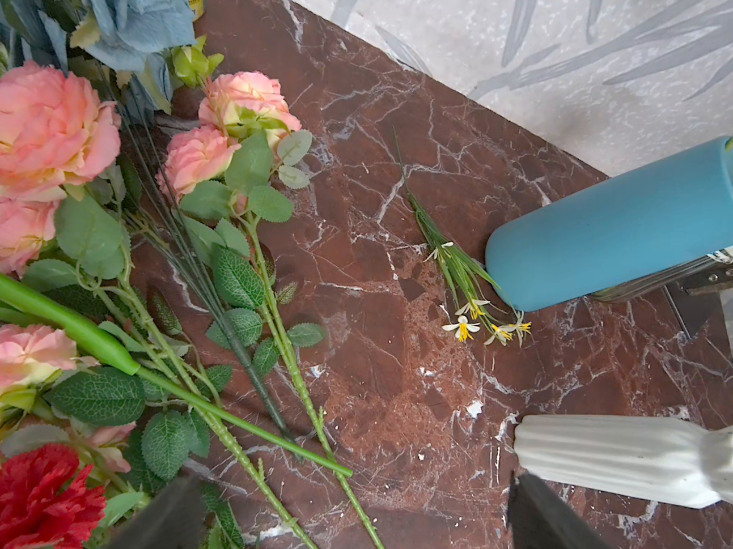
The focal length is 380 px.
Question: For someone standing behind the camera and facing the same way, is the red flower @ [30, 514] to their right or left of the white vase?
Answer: left

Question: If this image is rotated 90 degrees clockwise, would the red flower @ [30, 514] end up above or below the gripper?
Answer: above

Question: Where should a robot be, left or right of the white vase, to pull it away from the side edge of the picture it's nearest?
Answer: left

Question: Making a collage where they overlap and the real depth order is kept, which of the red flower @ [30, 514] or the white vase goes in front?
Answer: the red flower

